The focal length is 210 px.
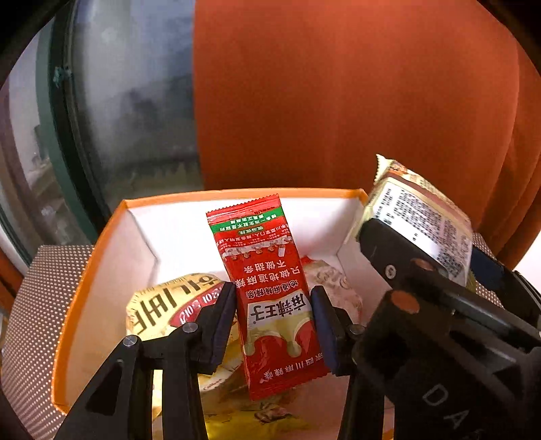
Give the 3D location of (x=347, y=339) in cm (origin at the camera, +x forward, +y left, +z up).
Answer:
(6.8, -2.8, -4.1)

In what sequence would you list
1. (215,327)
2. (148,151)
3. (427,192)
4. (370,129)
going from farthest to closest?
1. (148,151)
2. (370,129)
3. (427,192)
4. (215,327)

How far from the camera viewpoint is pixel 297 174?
224 millimetres

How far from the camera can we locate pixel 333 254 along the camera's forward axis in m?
0.28

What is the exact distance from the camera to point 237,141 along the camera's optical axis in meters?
0.19

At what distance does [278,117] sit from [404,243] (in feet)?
0.52

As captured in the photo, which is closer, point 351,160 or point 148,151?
point 351,160

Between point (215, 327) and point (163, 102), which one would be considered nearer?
point (215, 327)

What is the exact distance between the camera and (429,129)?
0.583 ft

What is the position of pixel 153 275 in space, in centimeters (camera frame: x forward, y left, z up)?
(22.1, 14.8, -5.3)

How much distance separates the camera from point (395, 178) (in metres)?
0.12

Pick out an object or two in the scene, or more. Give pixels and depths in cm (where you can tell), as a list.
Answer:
- red snack packet (267, 257)
- orange box (236, 195): 19.7 cm
- red-and-white wrapped snack (334, 280)
- yellow packet (168, 301)
- window (118, 101)

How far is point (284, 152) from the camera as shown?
20.4cm

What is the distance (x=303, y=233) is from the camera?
9.24 inches

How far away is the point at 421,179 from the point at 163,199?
22.9 cm

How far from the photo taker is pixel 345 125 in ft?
0.60

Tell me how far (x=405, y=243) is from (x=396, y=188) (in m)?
0.04

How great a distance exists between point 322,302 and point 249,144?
166mm
